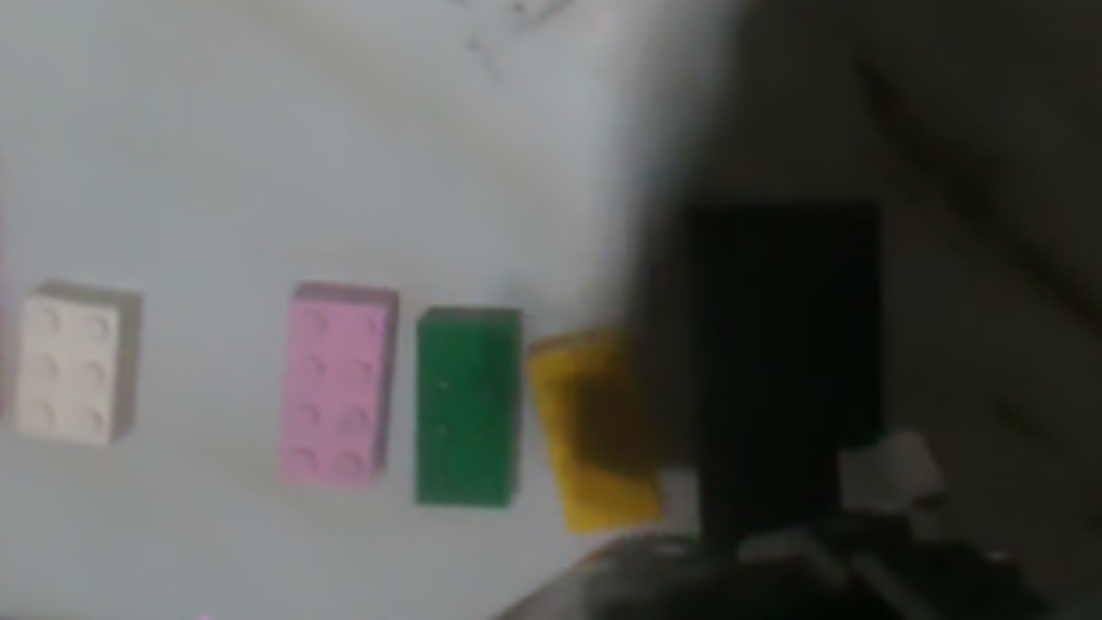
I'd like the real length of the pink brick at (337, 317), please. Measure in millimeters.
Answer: about 33 mm
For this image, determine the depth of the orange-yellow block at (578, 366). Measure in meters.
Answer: about 0.266 m
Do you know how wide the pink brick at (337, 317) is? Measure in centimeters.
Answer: about 1.7 cm
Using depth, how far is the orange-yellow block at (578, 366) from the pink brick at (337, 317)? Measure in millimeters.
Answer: about 40 mm
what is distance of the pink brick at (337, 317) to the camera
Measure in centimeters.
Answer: about 26.1 cm
